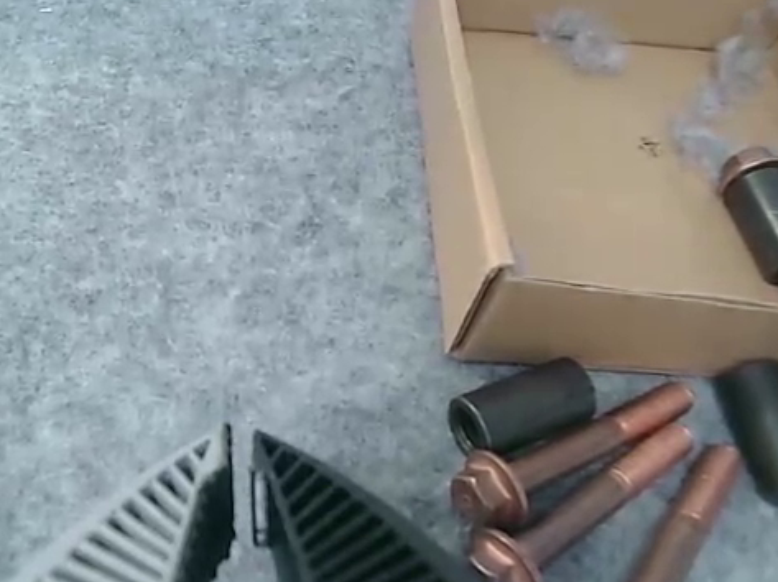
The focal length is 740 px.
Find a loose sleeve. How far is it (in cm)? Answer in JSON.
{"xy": [520, 403], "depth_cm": 16.6}
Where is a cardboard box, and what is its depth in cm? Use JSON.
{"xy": [459, 180], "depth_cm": 18.3}
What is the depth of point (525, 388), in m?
0.168
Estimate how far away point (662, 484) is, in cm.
18.0
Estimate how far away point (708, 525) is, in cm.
16.5
